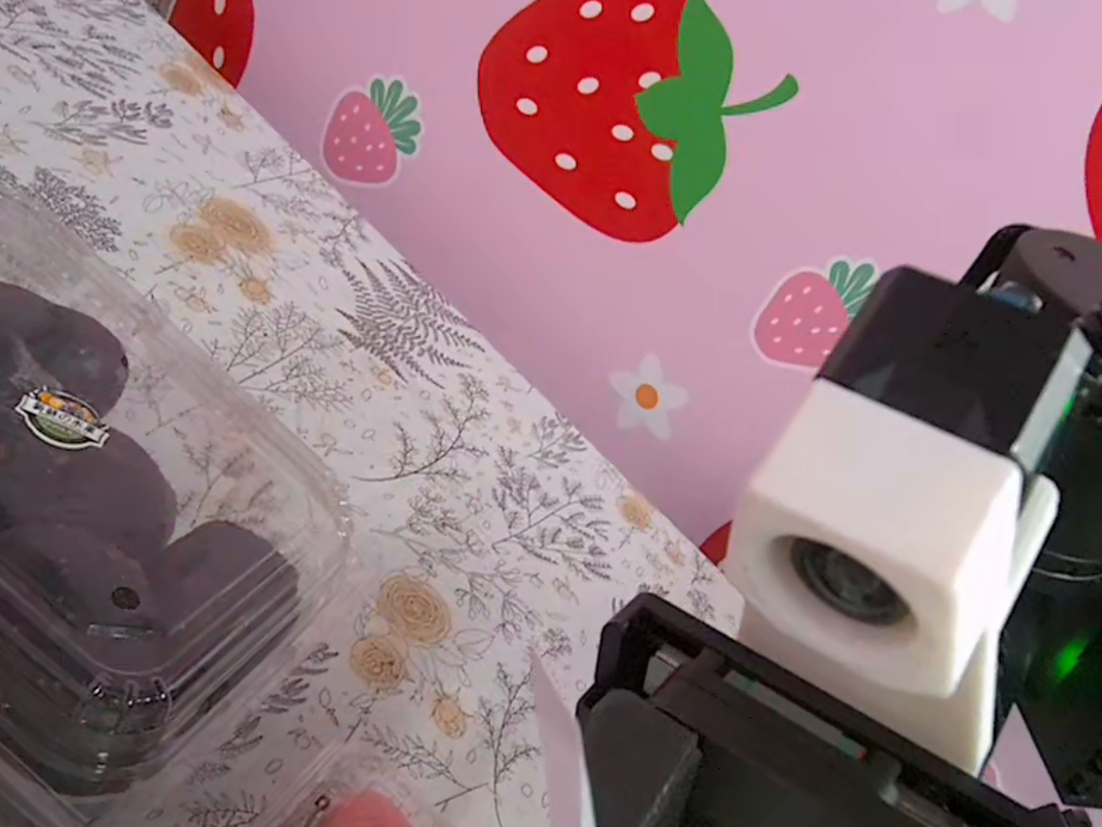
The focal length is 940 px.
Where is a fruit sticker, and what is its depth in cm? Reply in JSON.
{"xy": [609, 69], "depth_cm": 62.7}
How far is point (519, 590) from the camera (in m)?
0.503
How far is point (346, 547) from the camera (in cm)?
33.0
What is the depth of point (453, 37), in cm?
65.8
